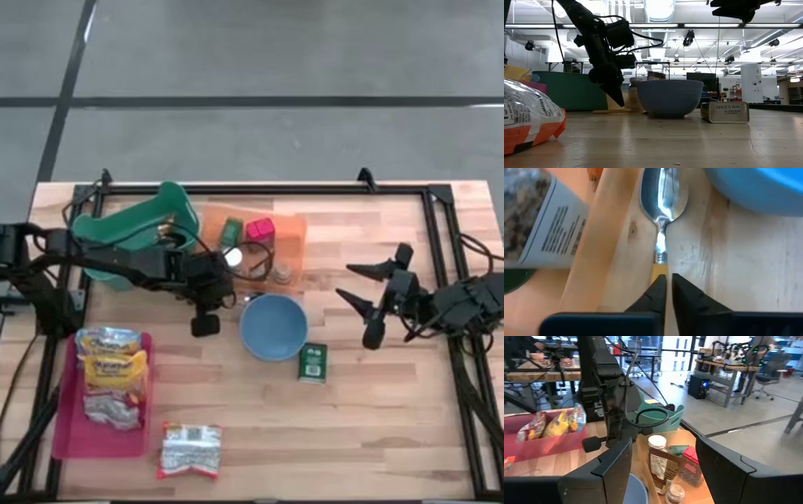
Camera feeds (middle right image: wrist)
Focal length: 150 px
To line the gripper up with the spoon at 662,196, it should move 0.4 centimetres to the left and 5.7 centimetres up.
